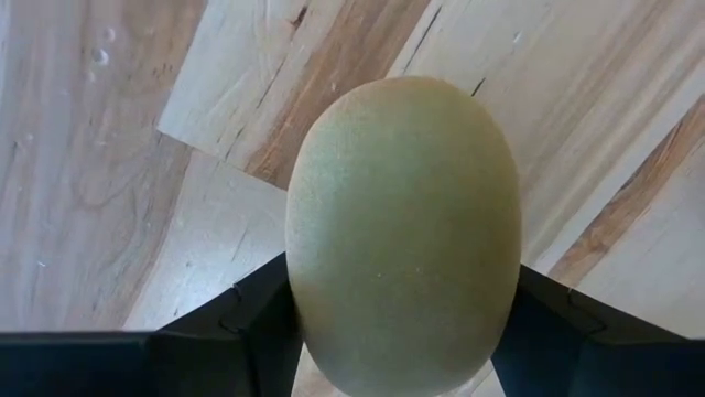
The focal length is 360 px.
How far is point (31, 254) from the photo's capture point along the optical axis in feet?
0.30

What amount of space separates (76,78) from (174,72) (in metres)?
0.02

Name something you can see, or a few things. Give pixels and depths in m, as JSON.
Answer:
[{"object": "brown-green kiwi", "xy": [403, 232], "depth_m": 0.066}]

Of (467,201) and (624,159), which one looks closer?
(467,201)

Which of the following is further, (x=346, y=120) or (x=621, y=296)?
(x=621, y=296)

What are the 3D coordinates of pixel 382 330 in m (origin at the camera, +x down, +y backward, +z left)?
(0.025, -0.069, -0.005)

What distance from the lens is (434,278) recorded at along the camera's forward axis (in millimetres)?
66

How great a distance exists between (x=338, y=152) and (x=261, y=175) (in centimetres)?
3.4

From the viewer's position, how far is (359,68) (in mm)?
87

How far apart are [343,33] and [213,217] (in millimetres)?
58

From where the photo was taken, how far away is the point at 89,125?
0.08m

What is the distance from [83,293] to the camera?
0.10 metres

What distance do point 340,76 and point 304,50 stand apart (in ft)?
0.03

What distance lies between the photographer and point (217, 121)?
87 mm

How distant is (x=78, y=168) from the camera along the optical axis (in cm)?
8.5

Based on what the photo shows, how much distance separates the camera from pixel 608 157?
11.1cm

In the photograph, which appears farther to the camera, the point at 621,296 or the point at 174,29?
the point at 621,296

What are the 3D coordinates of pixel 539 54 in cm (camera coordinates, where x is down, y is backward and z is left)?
(-3.9, -9.4, -4.9)
